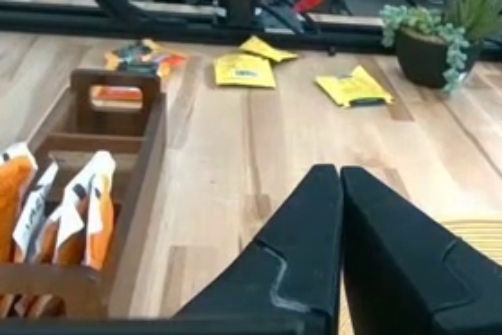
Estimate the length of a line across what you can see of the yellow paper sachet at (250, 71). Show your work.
Real size ≈ 6.2 cm
Endpoints: (215, 71), (270, 71)
Size in pixels = 270 - 215 = 55 px
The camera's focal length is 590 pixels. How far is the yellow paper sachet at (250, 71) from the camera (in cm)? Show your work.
Distance = focal length × real size / size in pixels = 590 × 6.2 / 55 = 66.5 cm
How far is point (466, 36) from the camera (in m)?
0.650
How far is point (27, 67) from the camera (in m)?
0.628
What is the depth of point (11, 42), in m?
0.693
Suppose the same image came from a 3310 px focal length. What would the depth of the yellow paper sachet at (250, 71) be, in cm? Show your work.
Distance = focal length × real size / size in pixels = 3310 × 6.2 / 55 = 373.1 cm
